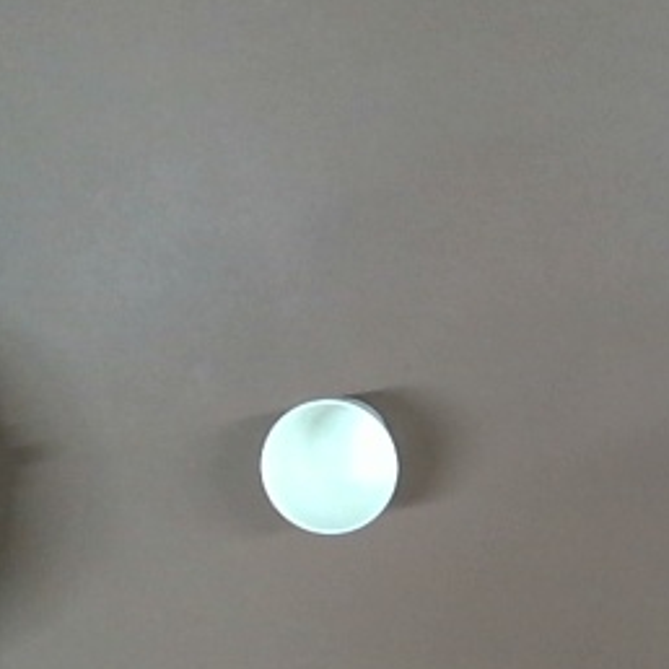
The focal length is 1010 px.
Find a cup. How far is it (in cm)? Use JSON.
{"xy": [328, 468], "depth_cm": 56.1}
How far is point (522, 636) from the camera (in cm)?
66.5
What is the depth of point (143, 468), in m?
0.65
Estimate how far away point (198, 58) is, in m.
0.61
